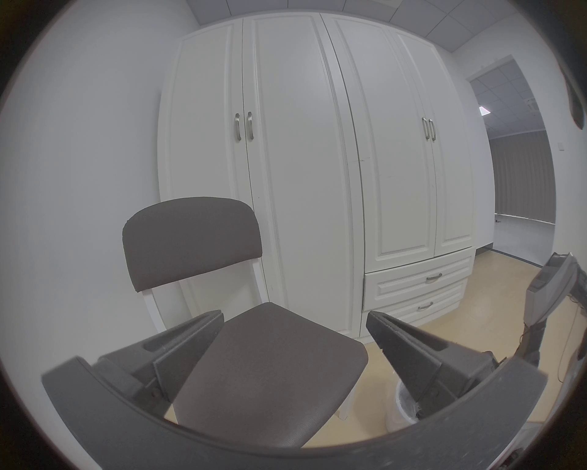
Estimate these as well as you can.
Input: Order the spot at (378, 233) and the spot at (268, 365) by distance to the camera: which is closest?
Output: the spot at (268, 365)
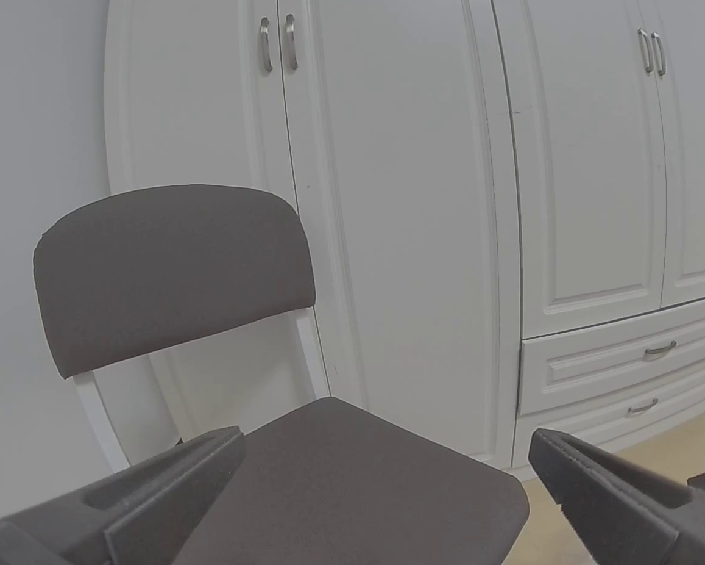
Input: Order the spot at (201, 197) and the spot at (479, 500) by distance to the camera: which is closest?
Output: the spot at (479, 500)
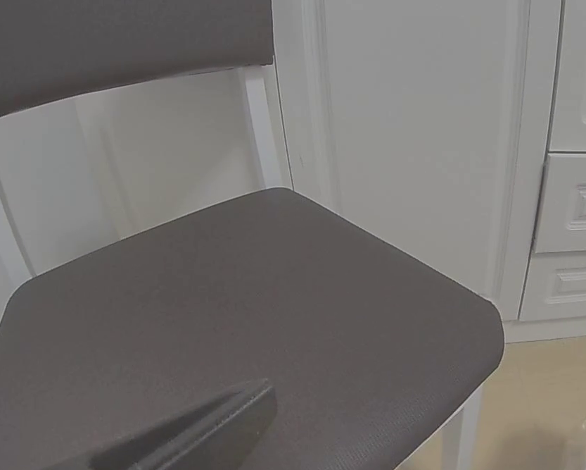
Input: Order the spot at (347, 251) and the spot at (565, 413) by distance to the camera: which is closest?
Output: the spot at (347, 251)
